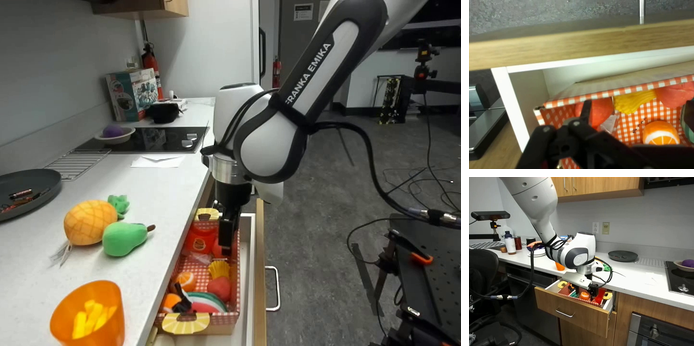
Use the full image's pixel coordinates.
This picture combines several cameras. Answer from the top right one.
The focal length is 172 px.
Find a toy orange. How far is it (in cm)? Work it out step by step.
Pixel: (660, 131)
Endpoints: (642, 133), (677, 133)
Size in pixels = 677 - 642 = 35 px
Physical size ~ 5.3 cm
Distance = focal length * physical size / size in pixels = 172 * 5.3 / 35 = 26.0 cm
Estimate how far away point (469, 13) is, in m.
0.875
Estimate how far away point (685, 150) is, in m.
0.093
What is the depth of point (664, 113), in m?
0.285
